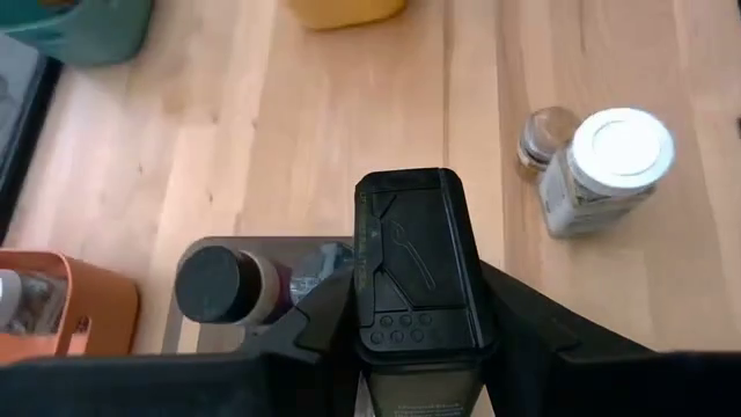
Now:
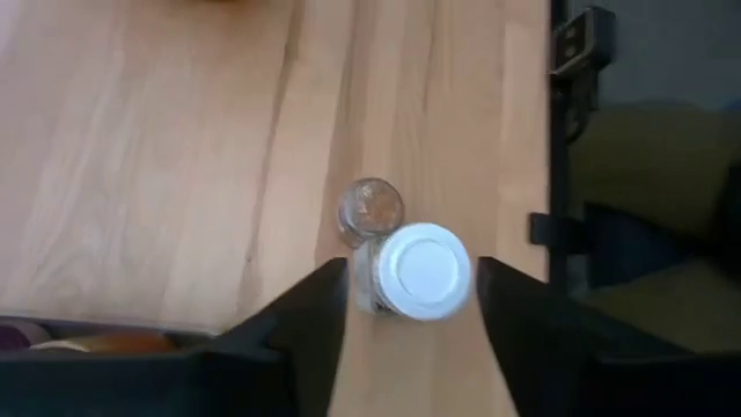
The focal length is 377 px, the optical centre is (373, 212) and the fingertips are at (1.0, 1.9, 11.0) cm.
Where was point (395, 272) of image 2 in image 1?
[592, 153]
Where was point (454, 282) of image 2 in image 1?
[658, 144]
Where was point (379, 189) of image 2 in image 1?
[554, 113]
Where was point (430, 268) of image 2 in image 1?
[627, 143]
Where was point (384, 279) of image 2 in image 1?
[582, 161]
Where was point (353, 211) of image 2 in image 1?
[535, 136]
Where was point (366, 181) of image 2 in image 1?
[540, 111]
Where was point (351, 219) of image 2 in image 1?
[534, 143]
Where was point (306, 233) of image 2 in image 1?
[492, 189]
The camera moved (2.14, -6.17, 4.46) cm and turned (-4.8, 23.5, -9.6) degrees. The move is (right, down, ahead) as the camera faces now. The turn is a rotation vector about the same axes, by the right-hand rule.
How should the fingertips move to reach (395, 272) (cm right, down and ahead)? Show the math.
Match in image 1: (592, 153)
Lens distortion: small
With the camera's turn undone = (592, 153) rotated by (4.8, -23.5, 9.6) degrees = (427, 151)
Disparity in y = 151 - 272 = -121 px
Pixels from centre = 151 - 212 = -61 px
Depth = (focal length * move down - pixels from centre * move ahead) / disparity = (377 * (-6.17) - (-61) * 4.46) / (-121) = (-2326.09 - (-272.06)) / (-121) = -2054.03 / (-121) = 17.0 cm
Right of the camera = (x - centre x) * depth / focal length = (395 - 373) * 17.0 / 377 = 1.0 cm
Down from the camera = (y - centre y) * depth / focal length = (272 - 212) * 17.0 / 377 = 2.7 cm
From the fingertips = (right, down, depth) - fingertips = (1.0, 2.7, 17.0) - (1.0, 1.9, 11.0) = (0.0, 0.8, 6.0) cm
Between the fingers? no
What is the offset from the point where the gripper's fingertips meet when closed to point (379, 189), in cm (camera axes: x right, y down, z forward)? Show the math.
Match in image 1: (554, 113)
Lens distortion: small
With the camera's turn undone = (554, 113) rotated by (4.8, -23.5, 9.6) degrees = (404, 108)
Disparity in y = 108 - 189 = -81 px
Pixels from centre = 108 - 212 = -104 px
Depth = (focal length * move down - pixels from centre * move ahead) / disparity = (377 * (-6.17) - (-104) * 4.46) / (-81) = (-2326.09 - (-463.84)) / (-81) = -1862.25 / (-81) = 23.0 cm
Right of the camera = (x - centre x) * depth / focal length = (379 - 373) * 23.0 / 377 = 0.4 cm
Down from the camera = (y - centre y) * depth / focal length = (189 - 212) * 23.0 / 377 = -1.4 cm
From the fingertips = (right, down, depth) - fingertips = (0.4, -1.4, 23.0) - (1.0, 1.9, 11.0) = (-0.6, -3.3, 12.0) cm
Between the fingers? no
